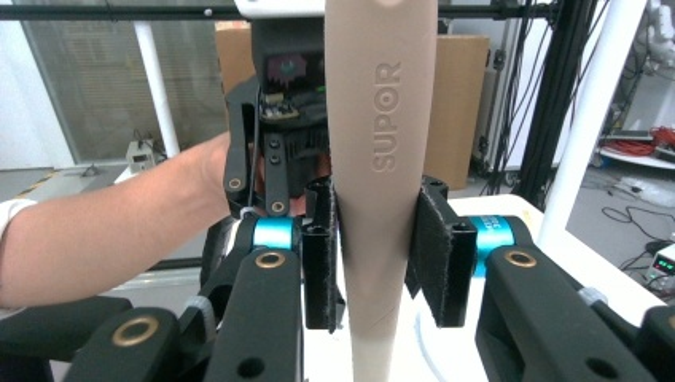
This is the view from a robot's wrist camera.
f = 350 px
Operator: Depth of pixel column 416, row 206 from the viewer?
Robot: 0.3 ft
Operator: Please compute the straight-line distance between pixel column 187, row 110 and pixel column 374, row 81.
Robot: 9.2 ft
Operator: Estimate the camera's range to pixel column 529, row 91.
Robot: 5.4 ft
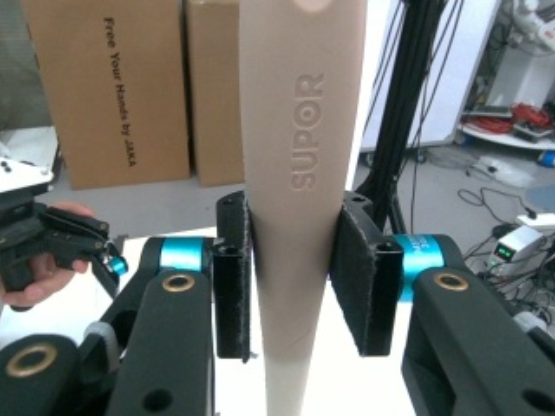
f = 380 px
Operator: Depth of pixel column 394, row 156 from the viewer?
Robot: 4.7 ft
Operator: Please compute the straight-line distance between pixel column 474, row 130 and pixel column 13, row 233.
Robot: 9.2 ft
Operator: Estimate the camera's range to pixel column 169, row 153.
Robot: 6.5 ft
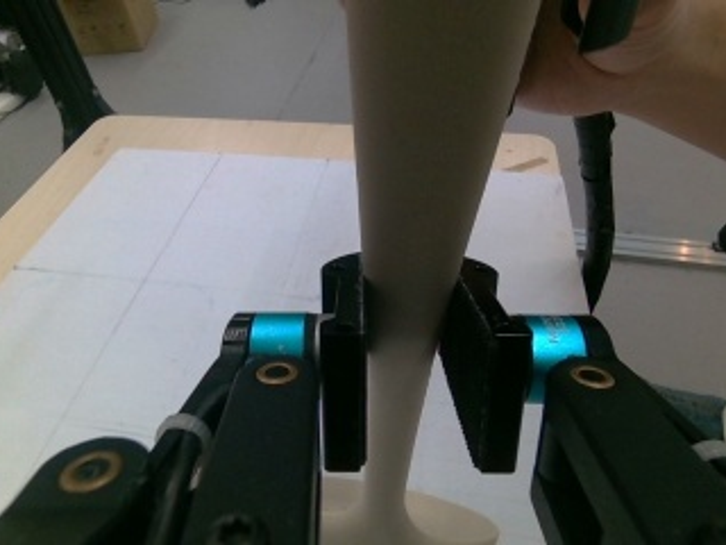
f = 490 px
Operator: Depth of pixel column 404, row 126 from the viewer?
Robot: 0.2 ft
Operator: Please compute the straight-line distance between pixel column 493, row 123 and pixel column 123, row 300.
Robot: 1.4 ft
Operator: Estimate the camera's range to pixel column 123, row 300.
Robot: 1.4 ft
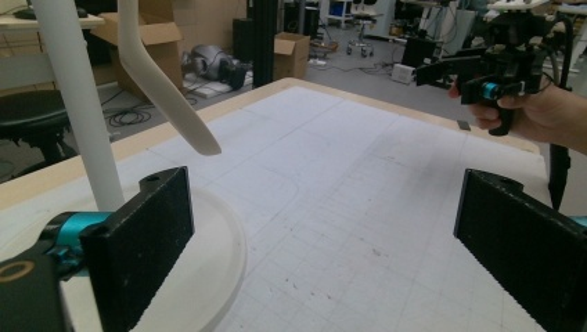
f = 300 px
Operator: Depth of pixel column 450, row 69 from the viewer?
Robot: 1.3 ft
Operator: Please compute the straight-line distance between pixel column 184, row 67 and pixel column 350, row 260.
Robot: 8.2 ft
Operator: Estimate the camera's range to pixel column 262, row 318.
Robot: 0.8 ft
